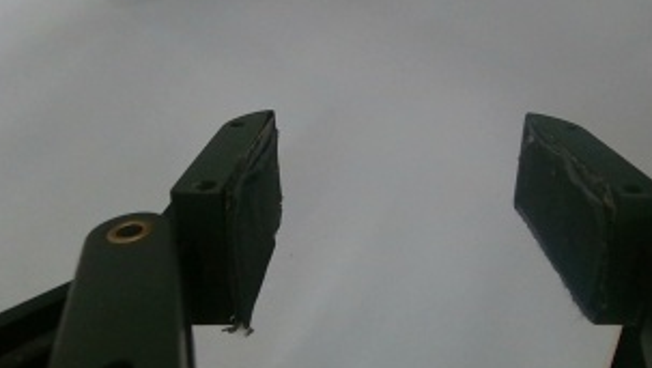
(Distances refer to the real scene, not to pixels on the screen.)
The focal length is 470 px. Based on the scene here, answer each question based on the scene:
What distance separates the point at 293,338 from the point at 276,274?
26 millimetres

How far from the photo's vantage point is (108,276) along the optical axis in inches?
2.72

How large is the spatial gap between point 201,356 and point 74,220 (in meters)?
0.074

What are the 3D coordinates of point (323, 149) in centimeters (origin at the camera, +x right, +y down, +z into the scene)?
(0.0, -1.7, 22.3)

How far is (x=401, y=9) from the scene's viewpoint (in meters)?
0.272

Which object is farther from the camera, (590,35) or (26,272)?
(590,35)

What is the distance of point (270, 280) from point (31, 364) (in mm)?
125

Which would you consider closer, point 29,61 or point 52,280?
point 52,280

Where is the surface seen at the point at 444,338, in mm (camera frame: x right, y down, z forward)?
(49, 63, 190)

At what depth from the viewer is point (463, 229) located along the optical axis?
0.213m

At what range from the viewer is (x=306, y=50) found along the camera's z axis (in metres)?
0.249

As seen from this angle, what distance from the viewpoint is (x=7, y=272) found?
18.4cm

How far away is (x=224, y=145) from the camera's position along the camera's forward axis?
94mm

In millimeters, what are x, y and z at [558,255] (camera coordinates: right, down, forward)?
(47, 14, 90)

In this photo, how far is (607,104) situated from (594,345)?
143 millimetres

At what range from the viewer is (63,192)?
20.0 cm

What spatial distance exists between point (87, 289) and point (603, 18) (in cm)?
34.2

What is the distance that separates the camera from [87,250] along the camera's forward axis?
0.244 ft

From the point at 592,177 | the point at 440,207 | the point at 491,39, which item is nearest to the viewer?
the point at 592,177

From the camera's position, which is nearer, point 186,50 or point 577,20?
point 186,50

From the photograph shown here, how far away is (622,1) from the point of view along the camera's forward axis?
30.7 cm

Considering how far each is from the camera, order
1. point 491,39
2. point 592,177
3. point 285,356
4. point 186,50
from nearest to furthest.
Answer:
point 592,177 < point 285,356 < point 186,50 < point 491,39

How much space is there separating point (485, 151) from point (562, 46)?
0.106 metres
